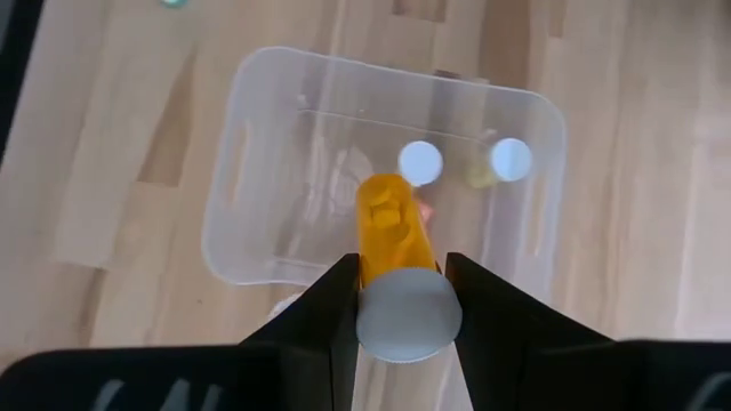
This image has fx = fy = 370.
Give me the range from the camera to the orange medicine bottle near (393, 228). 0.107 m
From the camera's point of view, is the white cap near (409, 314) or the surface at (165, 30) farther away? the surface at (165, 30)
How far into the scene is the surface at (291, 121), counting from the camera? 0.285 m
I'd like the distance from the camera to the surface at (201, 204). 0.278 m
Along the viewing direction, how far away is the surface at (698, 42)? 0.305 m
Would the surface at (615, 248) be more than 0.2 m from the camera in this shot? yes
